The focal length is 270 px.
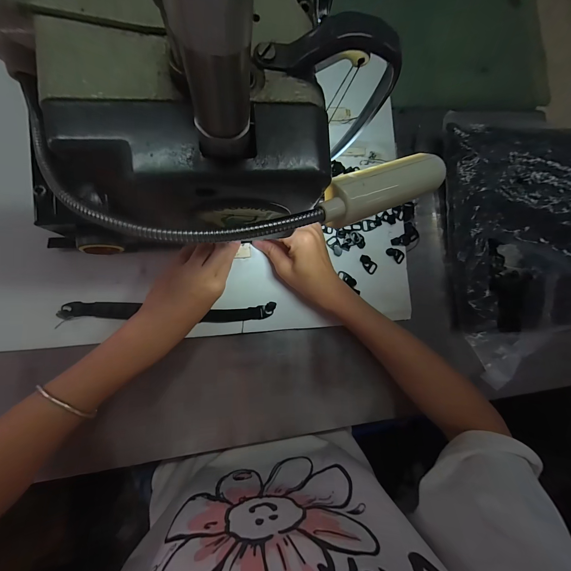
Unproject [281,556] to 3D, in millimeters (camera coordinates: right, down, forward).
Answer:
(-3, 202, 205)

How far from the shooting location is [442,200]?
0.377 m

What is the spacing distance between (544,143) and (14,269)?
639mm

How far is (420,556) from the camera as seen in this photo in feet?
0.692

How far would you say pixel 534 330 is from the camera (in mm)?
341

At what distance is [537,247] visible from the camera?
36.7 centimetres

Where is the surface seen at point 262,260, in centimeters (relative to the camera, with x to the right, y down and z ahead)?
(-2.8, -3.0, 33.7)

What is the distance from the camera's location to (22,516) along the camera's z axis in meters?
0.626

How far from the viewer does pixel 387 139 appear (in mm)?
368

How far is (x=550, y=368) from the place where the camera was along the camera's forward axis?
398 mm

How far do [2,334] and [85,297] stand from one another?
8.5 cm

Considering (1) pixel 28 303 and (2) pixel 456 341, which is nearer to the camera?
(1) pixel 28 303

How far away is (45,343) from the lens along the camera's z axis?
294 mm

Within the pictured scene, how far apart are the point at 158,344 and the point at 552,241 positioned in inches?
19.65

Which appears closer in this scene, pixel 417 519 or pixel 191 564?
pixel 191 564

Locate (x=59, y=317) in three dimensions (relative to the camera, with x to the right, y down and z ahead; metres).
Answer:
(-0.243, 0.034, 0.296)

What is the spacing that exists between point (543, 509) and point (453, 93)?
0.504 meters

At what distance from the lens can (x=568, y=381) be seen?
400mm

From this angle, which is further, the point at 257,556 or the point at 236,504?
the point at 236,504

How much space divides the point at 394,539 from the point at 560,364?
0.362m

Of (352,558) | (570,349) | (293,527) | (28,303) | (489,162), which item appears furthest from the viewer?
(570,349)

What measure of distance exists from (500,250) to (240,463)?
1.517 feet

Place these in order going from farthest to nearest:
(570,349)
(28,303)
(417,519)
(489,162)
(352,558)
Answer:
(570,349), (489,162), (28,303), (417,519), (352,558)
